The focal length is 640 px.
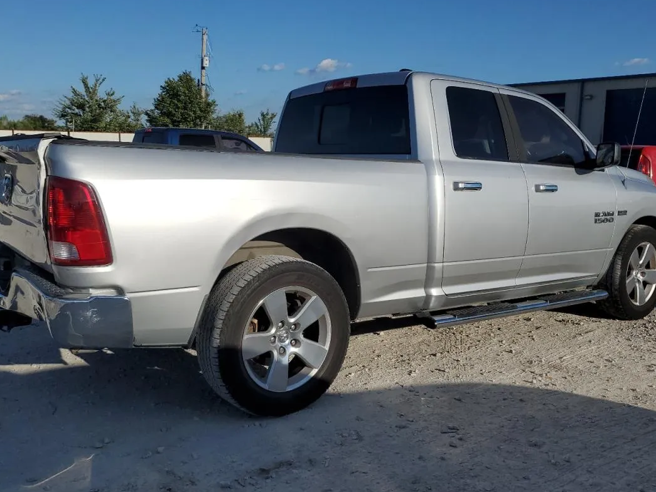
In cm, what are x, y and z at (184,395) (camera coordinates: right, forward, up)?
(-84, 378, -88)

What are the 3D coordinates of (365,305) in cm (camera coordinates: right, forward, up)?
(23, 383, -36)

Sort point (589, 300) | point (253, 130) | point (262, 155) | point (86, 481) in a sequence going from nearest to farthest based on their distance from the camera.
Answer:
point (86, 481) < point (262, 155) < point (589, 300) < point (253, 130)

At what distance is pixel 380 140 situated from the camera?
437 centimetres

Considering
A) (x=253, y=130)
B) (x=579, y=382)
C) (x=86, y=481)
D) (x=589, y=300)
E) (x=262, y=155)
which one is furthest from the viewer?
(x=253, y=130)

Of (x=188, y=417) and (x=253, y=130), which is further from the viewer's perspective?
(x=253, y=130)

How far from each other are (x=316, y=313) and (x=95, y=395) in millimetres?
1421

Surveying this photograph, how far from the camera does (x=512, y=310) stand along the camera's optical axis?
4336mm

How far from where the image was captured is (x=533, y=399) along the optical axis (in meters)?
3.72

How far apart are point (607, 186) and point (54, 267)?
4.11 m

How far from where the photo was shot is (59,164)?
284 cm

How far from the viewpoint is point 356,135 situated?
455cm

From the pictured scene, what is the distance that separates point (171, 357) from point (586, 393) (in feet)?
8.86

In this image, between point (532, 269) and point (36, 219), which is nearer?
point (36, 219)

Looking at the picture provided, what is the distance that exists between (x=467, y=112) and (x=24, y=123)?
149ft

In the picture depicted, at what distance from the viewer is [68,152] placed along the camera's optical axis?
2839 millimetres

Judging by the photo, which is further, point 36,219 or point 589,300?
point 589,300

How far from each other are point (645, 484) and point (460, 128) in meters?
2.42

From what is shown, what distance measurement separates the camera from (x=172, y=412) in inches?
139

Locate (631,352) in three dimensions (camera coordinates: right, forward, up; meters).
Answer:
(2.21, 4.63, -0.77)

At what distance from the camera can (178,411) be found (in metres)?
3.54

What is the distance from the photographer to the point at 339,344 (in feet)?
11.8

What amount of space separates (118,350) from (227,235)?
177 centimetres
